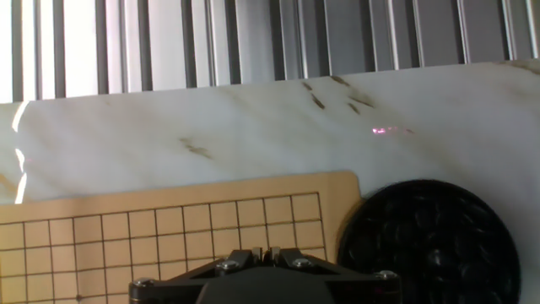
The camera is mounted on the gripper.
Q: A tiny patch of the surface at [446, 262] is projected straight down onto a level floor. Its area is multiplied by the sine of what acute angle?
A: About 83°.
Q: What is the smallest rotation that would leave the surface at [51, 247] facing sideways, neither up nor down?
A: About 89°.
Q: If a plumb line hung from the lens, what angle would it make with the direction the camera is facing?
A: About 6°.
